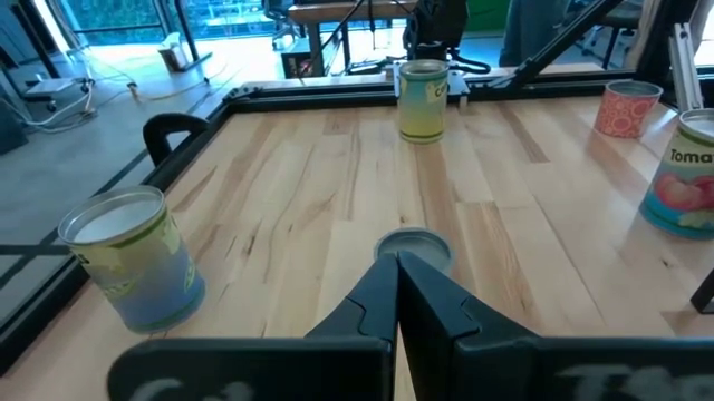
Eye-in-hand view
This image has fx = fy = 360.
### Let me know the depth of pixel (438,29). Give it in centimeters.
54.9 centimeters

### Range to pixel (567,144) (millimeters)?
485 millimeters

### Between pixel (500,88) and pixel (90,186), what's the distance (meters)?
2.386 meters

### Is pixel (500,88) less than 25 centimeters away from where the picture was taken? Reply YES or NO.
NO

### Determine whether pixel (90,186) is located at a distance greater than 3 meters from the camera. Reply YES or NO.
NO

